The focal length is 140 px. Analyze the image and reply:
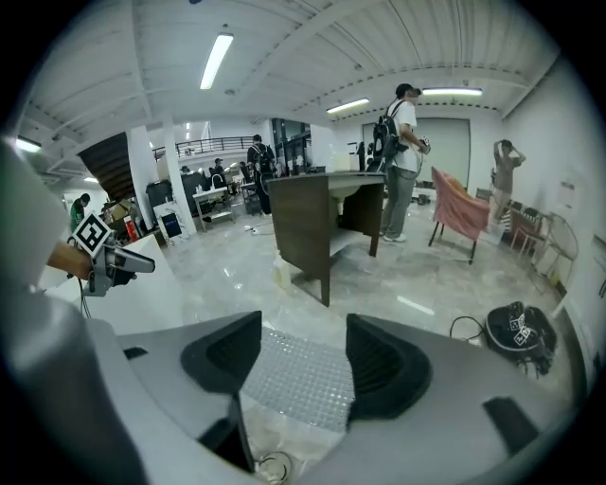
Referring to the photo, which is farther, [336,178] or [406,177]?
[406,177]

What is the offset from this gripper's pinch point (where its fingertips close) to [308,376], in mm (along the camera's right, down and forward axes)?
(15, 533, 392)

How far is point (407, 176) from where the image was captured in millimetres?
1153

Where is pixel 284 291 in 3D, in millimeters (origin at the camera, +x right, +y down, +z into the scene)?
(-160, 348, 1017)

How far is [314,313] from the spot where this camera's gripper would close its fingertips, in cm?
81.0

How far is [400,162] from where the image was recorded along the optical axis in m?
1.120

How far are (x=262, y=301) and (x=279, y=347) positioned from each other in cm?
36.7

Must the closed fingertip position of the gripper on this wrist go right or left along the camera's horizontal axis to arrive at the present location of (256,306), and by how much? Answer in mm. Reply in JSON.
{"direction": "left", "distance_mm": 335}

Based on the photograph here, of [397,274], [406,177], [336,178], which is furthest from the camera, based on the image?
[406,177]

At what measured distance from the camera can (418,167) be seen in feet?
3.627

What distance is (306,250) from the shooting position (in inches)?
30.99

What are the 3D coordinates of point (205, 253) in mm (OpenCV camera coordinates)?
(-1371, 126, 1718)

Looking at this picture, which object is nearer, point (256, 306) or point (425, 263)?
point (256, 306)

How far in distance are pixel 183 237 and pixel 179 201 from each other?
2.550 feet

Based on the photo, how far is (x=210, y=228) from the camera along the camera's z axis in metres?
2.798

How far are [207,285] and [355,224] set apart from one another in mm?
1500

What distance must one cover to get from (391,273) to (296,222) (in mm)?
892

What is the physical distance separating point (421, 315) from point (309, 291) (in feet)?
2.495

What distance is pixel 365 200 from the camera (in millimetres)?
1167

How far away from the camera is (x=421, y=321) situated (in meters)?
0.640

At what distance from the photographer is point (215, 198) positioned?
2.719 m

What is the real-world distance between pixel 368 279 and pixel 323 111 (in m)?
5.078

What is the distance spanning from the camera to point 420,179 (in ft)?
11.784

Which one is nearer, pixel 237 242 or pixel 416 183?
pixel 237 242

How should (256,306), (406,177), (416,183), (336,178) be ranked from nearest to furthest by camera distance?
(336,178) < (256,306) < (406,177) < (416,183)

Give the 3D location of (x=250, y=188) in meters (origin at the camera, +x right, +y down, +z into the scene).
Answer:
(-1.380, -1.365, 3.271)

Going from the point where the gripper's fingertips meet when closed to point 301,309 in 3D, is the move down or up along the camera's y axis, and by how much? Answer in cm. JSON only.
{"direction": "down", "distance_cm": 36.1}
